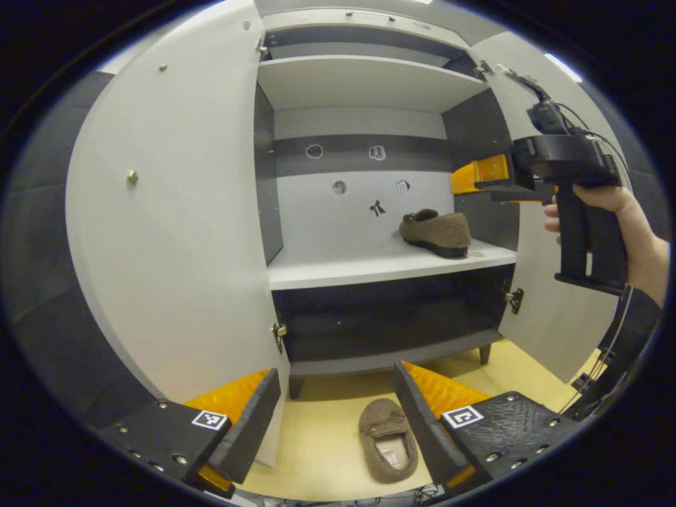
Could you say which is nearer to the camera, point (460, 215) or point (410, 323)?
point (460, 215)

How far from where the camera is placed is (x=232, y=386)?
100mm

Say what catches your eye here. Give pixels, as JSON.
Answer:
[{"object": "yellowish floor", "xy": [322, 451]}, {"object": "shoe cabinet", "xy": [363, 77]}]

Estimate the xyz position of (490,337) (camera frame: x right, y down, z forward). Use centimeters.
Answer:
(33.3, 20.4, 37.3)

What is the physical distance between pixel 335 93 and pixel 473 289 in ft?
2.115

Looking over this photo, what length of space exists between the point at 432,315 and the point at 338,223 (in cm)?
35.0

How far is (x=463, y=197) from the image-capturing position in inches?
19.86

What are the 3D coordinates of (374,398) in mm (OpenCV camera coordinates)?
(82, 352, 386)

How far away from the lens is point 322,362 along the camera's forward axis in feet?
1.277

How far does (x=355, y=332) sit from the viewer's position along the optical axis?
0.485m

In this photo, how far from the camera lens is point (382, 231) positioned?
0.550 meters

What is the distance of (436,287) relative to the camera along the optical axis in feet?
1.849

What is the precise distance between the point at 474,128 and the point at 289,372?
725mm

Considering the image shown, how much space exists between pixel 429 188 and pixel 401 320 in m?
0.386

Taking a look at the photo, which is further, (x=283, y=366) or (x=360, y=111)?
(x=360, y=111)

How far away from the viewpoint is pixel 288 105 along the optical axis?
1.447ft

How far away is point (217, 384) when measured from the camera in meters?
0.136

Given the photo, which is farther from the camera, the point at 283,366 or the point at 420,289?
the point at 420,289
